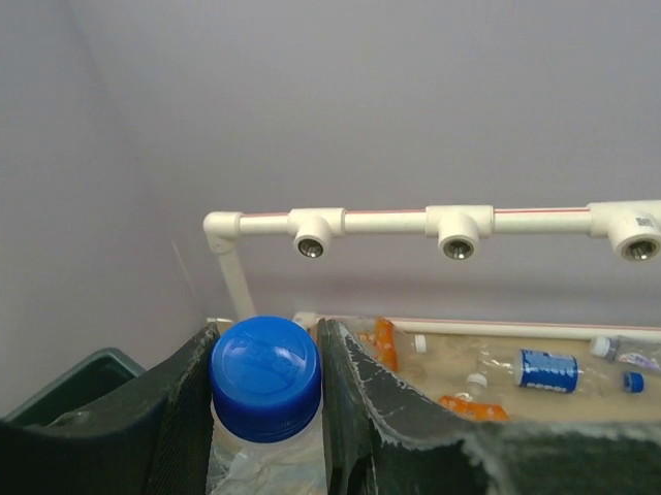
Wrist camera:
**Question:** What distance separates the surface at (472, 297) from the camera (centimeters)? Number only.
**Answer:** 80.3

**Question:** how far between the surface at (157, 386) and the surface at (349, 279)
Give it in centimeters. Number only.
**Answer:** 74.6

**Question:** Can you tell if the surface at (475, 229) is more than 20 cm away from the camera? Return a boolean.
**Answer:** True

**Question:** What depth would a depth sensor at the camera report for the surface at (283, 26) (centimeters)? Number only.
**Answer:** 57.2

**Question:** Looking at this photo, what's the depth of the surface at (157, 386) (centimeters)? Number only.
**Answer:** 8.5

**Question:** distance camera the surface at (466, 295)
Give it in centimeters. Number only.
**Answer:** 80.1

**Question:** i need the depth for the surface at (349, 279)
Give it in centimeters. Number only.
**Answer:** 82.7

